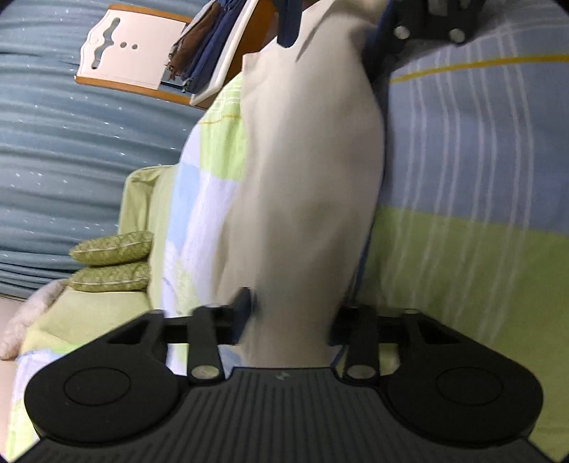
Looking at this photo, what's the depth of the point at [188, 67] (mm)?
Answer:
604
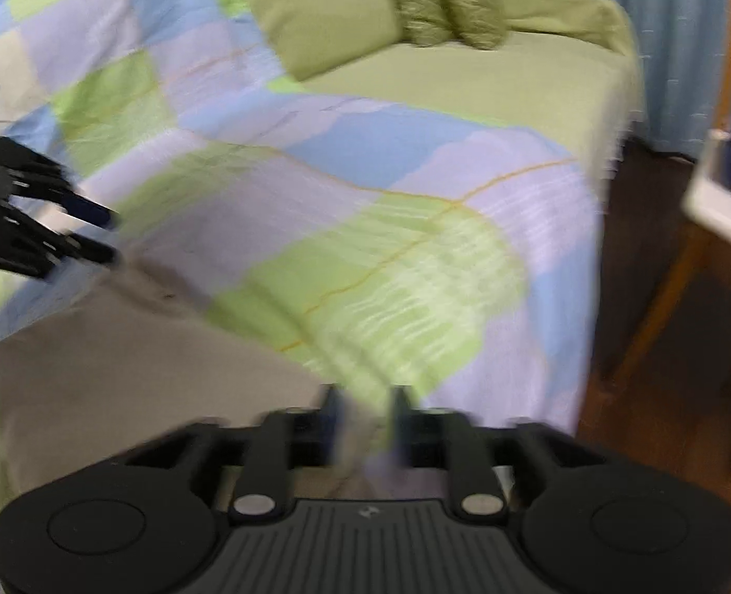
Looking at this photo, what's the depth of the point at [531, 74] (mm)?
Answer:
641
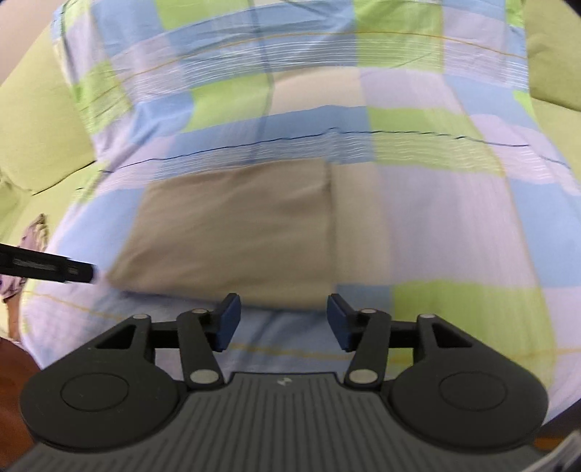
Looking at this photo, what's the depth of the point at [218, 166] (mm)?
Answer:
362
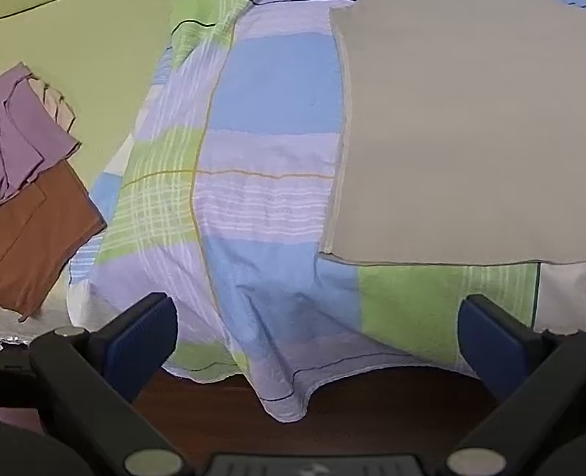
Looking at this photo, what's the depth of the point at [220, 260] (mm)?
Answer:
525
